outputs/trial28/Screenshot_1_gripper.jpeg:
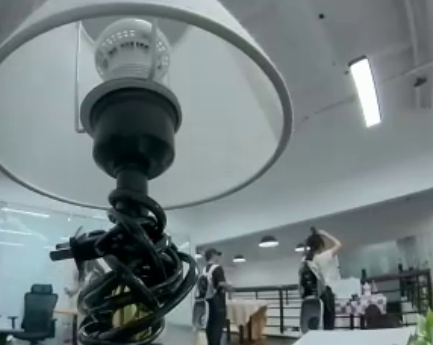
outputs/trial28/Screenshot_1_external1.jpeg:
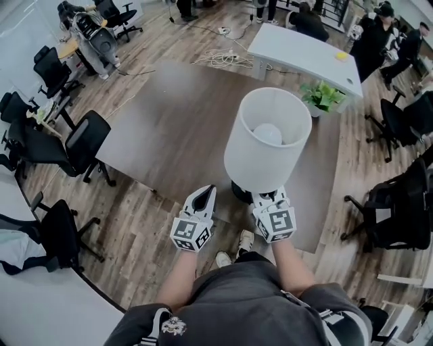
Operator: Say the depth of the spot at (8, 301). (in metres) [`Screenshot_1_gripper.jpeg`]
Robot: 2.01
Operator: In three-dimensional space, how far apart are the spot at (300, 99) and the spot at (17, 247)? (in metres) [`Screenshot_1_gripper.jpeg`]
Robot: 4.96
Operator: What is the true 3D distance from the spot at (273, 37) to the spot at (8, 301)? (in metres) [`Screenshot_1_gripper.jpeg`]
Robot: 5.03
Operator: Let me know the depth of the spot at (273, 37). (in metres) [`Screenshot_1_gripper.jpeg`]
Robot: 2.77
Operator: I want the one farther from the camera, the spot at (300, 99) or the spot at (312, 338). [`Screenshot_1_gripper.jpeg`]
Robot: spot at (300, 99)
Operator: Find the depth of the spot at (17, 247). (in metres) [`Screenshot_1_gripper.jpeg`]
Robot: 2.45
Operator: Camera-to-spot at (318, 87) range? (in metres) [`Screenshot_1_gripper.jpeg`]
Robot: 3.52
